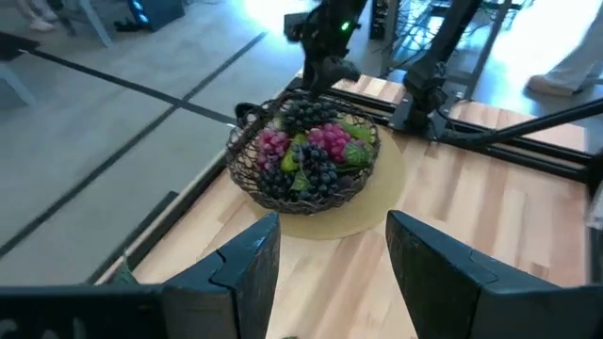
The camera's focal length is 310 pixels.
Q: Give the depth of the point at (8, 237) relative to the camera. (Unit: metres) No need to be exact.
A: 1.63
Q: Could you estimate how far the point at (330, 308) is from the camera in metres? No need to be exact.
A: 0.51
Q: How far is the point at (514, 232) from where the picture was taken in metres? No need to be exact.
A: 0.57
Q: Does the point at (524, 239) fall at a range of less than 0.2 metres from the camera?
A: No
